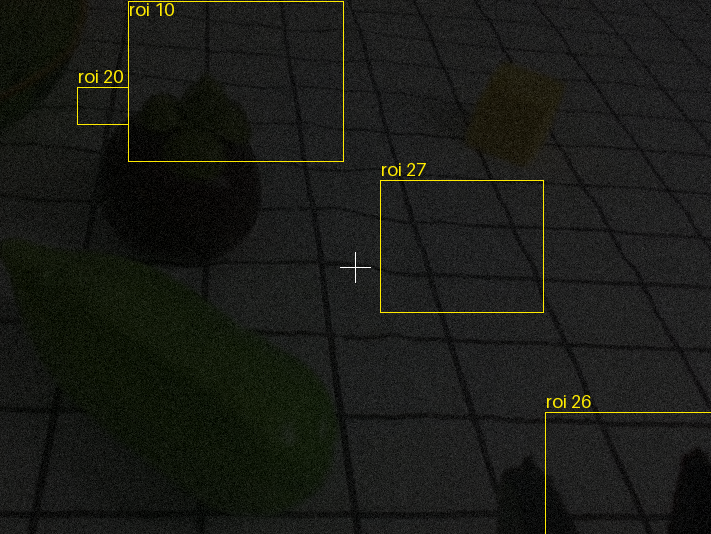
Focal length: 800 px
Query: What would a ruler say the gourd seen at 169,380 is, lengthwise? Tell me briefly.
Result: Around 0.121 m, longest side.
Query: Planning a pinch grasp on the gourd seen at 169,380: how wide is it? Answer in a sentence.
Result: My estimate is 0.050 m.
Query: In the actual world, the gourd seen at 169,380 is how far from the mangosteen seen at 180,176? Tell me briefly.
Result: 0.106 m or so.
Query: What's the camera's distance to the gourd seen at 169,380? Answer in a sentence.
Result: I'd say 0.224 m.
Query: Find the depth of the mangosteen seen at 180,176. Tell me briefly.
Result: Roughly 0.301 m.
